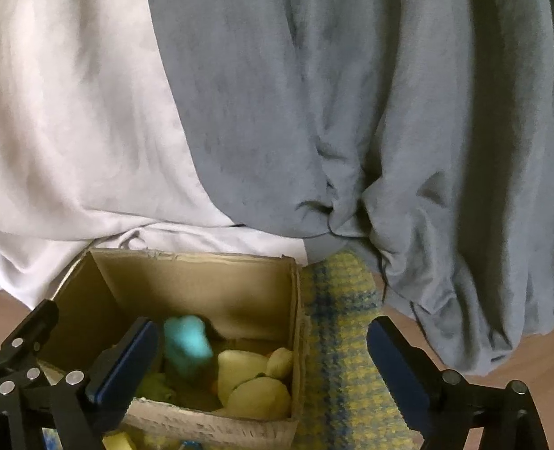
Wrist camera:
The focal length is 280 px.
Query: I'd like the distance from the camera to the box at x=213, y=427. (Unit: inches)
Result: The camera is 5.5 inches from the box at x=213, y=427.
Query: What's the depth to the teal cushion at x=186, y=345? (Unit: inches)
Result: The depth is 10.6 inches.
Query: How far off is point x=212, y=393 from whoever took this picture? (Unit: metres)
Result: Point x=212, y=393 sits about 0.263 metres away.
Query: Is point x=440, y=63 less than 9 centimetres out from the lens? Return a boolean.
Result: false
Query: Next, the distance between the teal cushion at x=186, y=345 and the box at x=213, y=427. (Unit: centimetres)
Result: About 14.1 centimetres.
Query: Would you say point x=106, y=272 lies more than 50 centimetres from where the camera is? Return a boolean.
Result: false
